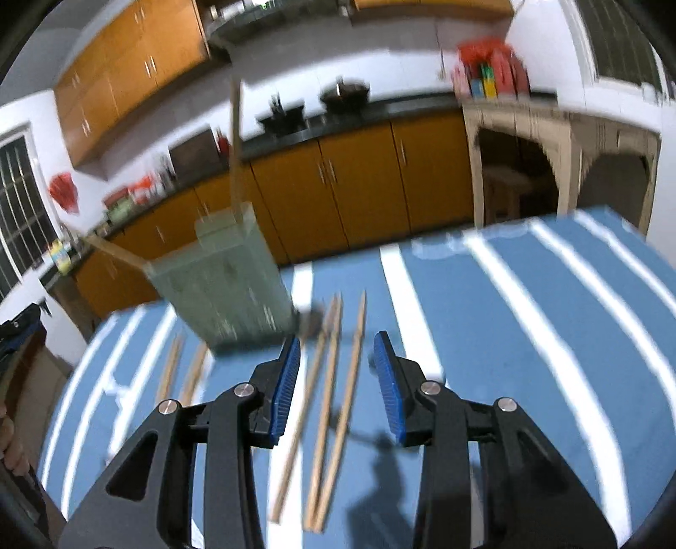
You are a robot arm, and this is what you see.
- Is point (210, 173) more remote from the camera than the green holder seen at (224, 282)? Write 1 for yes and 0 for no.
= 1
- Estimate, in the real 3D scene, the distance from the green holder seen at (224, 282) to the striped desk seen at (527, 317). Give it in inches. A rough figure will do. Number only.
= 13
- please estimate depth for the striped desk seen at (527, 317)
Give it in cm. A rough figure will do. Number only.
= 23
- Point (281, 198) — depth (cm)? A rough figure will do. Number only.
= 137
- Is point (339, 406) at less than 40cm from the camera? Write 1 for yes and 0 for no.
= 1
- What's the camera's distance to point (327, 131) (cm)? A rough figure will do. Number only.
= 117
